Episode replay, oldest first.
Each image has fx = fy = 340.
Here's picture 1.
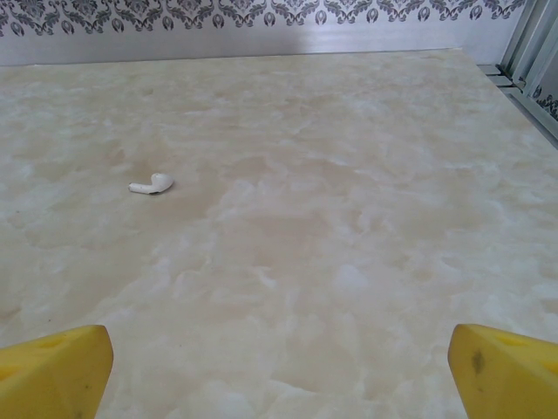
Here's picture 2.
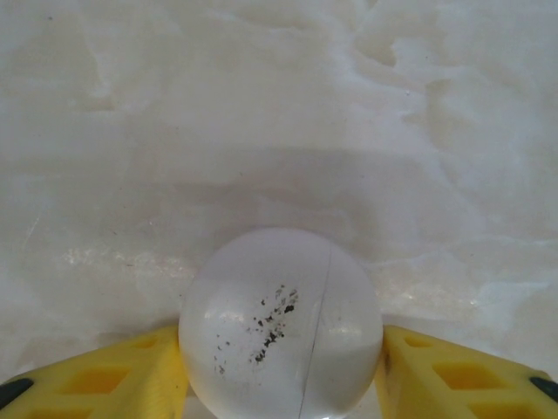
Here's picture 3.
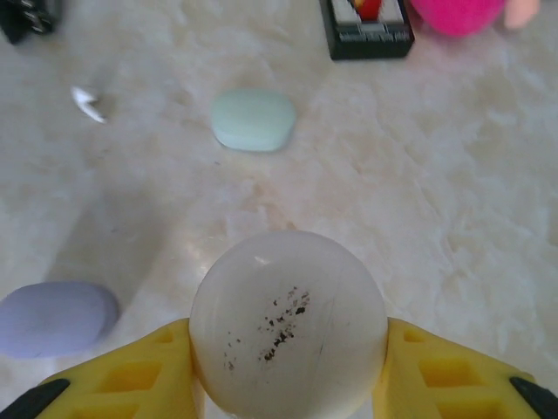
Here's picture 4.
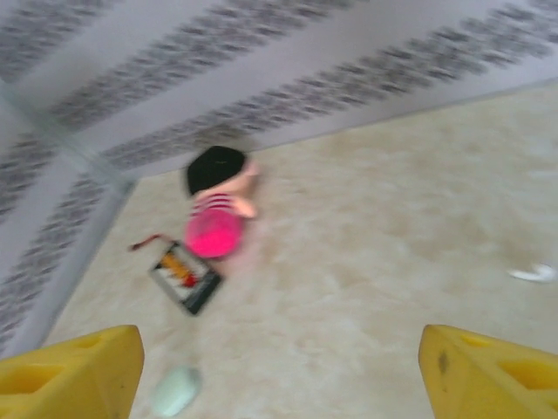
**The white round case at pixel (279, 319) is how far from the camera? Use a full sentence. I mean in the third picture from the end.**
The camera depth at the white round case at pixel (279, 319) is 7.7 cm.

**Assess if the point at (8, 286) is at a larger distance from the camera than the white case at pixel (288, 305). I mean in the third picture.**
yes

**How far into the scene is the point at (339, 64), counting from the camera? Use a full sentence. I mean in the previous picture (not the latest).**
The estimated depth of the point at (339, 64) from the camera is 28.6 cm.

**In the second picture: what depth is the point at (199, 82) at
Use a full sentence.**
By my estimate, the point at (199, 82) is 10.3 cm from the camera.

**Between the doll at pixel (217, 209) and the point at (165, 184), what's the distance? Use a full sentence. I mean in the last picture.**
The distance of the doll at pixel (217, 209) from the point at (165, 184) is about 32.4 cm.

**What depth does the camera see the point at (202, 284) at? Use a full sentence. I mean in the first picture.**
From where the picture was taken, the point at (202, 284) is about 20.1 cm away.

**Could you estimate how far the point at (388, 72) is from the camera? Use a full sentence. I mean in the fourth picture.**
Measured from the camera, the point at (388, 72) is 43.9 cm away.

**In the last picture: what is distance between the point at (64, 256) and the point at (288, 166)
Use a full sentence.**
Measured in 3D, the distance from the point at (64, 256) to the point at (288, 166) is 55.2 cm.

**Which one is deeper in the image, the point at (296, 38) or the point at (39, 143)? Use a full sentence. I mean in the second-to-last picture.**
Between the point at (39, 143) and the point at (296, 38), the object deeper in the scene is the point at (296, 38).

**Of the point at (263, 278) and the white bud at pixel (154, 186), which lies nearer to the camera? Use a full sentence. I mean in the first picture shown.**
Of the point at (263, 278) and the white bud at pixel (154, 186), nearest the camera position is the point at (263, 278).

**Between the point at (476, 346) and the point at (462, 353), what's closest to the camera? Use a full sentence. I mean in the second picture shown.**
Of the point at (476, 346) and the point at (462, 353), nearest the camera position is the point at (462, 353).

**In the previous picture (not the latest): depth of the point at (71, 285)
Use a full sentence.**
The point at (71, 285) is at a depth of 19.2 cm.

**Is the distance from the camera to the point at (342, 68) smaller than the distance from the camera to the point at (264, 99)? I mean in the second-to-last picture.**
no

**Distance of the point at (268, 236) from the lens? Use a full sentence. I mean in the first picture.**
By my estimate, the point at (268, 236) is 22.5 cm from the camera.

